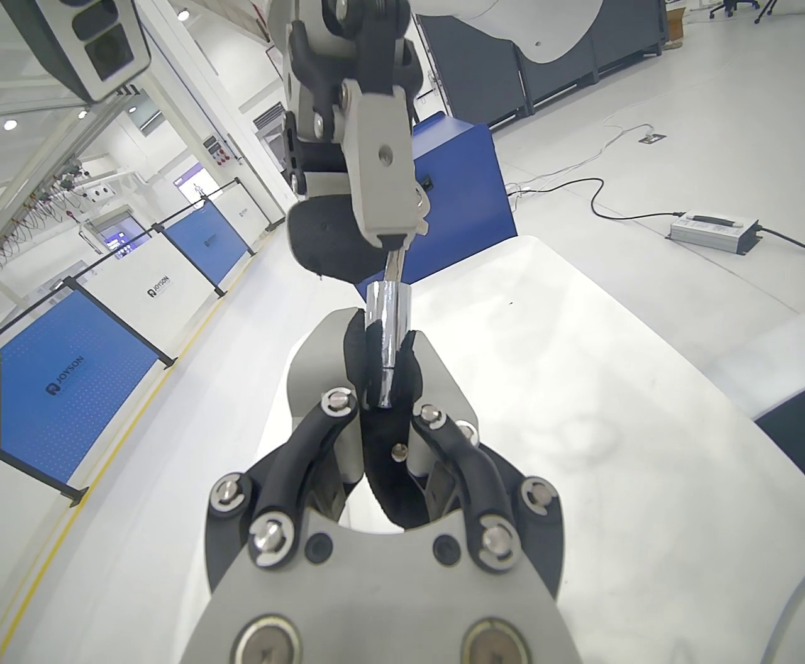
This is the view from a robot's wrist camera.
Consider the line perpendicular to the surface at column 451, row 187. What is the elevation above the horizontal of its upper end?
2°
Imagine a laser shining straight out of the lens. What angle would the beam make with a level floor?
34°
